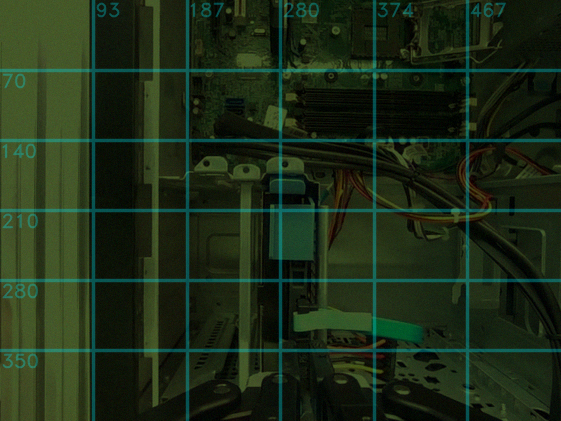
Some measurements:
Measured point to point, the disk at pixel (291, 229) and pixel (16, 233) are 29.3 cm apart.
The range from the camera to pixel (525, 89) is 31.2 cm.
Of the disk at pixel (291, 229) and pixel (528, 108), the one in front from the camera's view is the disk at pixel (291, 229).
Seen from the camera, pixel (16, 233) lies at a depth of 31.7 cm.
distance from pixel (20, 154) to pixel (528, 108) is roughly 45.1 cm
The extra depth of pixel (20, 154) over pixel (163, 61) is 8.6 cm.
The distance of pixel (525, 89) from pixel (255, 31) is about 24.9 cm.
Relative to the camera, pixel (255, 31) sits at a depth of 29.8 cm.
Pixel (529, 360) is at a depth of 23.3 cm.
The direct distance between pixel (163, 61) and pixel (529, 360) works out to 31.9 cm.
